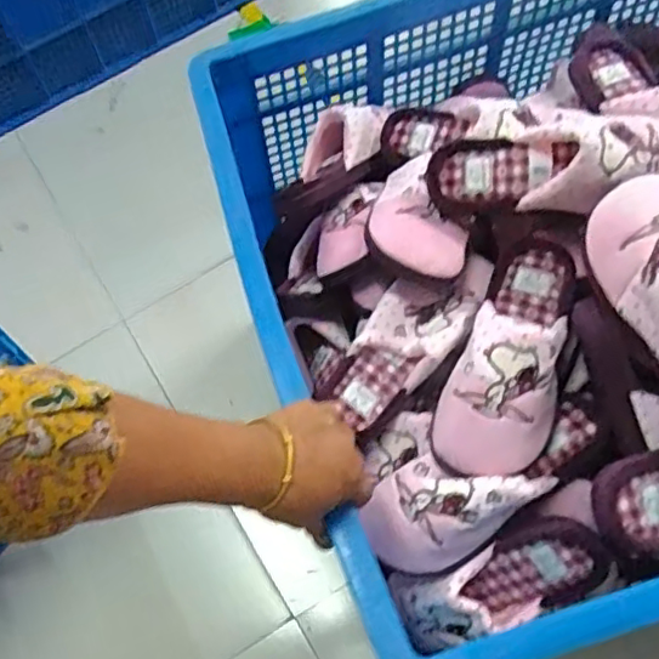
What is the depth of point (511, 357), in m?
0.596
